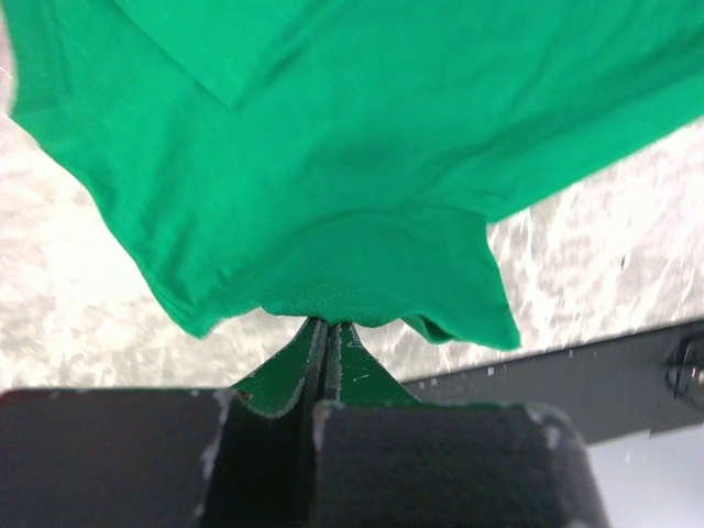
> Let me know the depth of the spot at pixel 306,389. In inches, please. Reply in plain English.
The z-distance from the camera to the spot at pixel 306,389 is 3.1 inches.
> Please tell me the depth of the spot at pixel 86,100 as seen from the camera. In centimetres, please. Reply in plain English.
The spot at pixel 86,100 is at a depth of 24.4 centimetres.
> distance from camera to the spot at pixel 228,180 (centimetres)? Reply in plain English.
From the lens, the spot at pixel 228,180 is about 27.7 centimetres away.
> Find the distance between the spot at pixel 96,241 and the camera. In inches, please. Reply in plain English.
Along the camera's viewing axis, the spot at pixel 96,241 is 10.9 inches out.
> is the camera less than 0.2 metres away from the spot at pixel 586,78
No.
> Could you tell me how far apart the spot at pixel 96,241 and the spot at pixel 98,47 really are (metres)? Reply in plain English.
Measured point to point, the spot at pixel 96,241 and the spot at pixel 98,47 are 0.115 metres apart.
